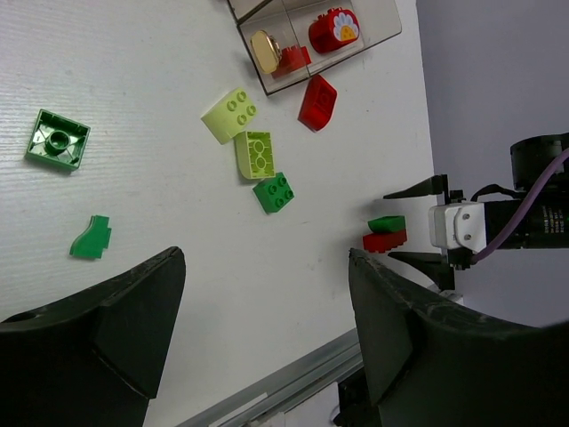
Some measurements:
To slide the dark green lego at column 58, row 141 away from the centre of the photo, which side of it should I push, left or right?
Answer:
right
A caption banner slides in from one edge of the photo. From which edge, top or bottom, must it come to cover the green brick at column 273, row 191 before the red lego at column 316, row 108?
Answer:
bottom
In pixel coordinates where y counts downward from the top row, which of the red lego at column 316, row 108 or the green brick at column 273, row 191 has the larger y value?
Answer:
the green brick
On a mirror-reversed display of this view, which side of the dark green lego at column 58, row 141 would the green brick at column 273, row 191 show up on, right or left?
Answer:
left
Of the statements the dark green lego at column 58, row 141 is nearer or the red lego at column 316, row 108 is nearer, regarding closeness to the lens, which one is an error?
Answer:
the red lego is nearer
